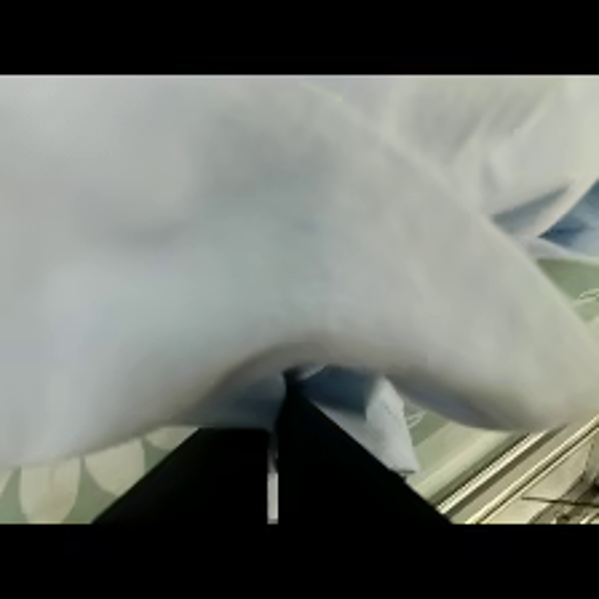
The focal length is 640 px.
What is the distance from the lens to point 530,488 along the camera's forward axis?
0.33 meters

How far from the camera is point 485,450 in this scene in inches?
10.69

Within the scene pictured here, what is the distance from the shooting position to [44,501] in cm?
15.0

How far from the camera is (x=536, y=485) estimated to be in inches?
12.88

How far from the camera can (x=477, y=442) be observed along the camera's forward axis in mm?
263

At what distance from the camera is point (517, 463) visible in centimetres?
29.8

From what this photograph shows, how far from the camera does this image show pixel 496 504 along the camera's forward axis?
1.024ft

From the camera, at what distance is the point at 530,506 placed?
342mm

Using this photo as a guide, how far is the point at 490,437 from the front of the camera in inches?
10.55
